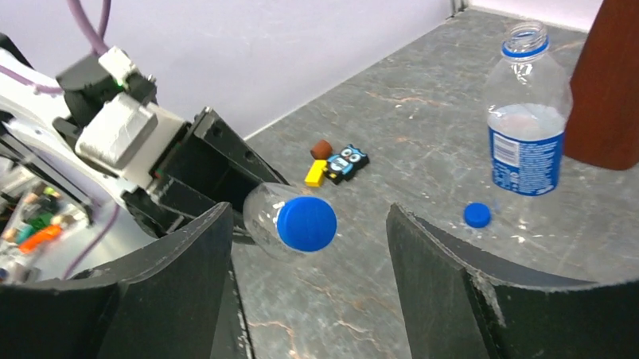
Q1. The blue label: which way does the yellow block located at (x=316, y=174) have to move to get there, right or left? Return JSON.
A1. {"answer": "right"}

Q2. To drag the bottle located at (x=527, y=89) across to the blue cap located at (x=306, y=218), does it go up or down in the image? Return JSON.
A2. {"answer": "down"}

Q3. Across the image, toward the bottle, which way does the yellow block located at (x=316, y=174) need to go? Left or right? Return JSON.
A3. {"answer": "right"}

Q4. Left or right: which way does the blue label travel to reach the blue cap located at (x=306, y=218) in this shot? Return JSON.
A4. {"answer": "left"}

